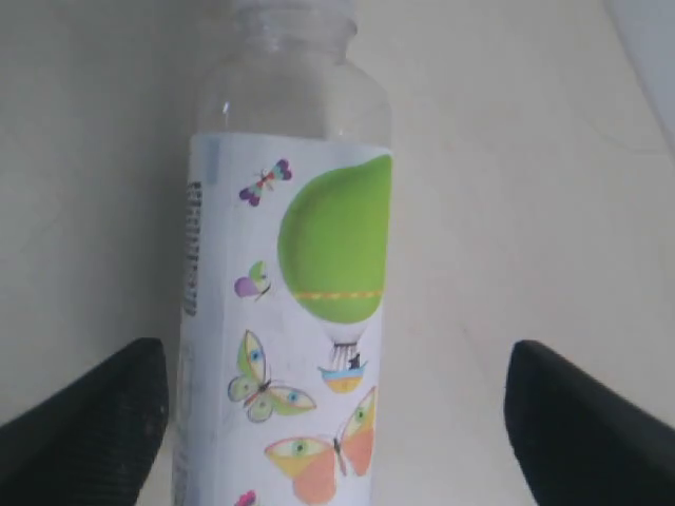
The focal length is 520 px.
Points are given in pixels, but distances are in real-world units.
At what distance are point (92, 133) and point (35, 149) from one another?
0.02 m

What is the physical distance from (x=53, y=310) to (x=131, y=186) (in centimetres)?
5.3

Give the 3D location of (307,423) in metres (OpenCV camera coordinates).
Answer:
(-0.008, 0.054, 0.148)

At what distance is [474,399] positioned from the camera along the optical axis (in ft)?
0.80

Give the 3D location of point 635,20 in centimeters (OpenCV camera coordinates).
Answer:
(12.5, -8.9, 21.8)

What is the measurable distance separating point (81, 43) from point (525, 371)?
0.18 meters

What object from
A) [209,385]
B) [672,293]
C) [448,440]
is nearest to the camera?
[209,385]

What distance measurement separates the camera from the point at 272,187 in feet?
0.47

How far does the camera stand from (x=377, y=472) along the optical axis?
232 mm

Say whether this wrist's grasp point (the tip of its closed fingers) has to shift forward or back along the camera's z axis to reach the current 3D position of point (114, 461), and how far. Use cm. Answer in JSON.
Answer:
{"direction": "back", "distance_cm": 2.6}

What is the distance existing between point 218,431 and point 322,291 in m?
0.05

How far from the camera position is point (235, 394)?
0.14 m

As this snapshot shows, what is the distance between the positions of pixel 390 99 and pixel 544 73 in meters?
0.08

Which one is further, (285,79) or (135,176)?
(135,176)

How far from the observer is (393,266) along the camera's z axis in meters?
0.23

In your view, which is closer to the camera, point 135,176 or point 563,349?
point 135,176

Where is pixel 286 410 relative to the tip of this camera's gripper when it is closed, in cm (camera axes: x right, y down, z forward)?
(-1.3, 1.8, 2.6)

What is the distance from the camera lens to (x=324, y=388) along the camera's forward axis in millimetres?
148

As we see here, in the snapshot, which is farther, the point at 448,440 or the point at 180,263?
the point at 448,440

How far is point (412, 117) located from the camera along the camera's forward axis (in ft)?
0.73

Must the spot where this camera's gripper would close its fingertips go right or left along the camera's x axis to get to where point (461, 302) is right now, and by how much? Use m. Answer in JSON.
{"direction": "right", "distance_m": 0.058}

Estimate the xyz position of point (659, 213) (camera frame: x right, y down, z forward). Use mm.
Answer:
(165, -10, 267)

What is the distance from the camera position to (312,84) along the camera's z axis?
6.21 inches

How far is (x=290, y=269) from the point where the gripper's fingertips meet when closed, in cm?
3.4

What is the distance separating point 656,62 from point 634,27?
0.02 m

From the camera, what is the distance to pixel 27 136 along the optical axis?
183 mm

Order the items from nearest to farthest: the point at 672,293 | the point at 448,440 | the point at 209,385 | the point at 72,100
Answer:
1. the point at 209,385
2. the point at 72,100
3. the point at 448,440
4. the point at 672,293
